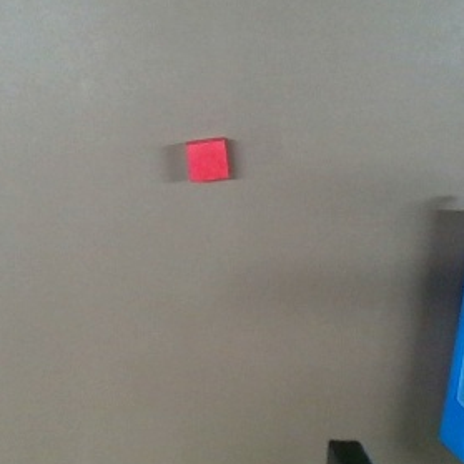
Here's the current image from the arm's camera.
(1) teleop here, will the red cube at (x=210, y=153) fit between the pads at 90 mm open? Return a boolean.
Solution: true
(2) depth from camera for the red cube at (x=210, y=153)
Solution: approx. 58.4 cm
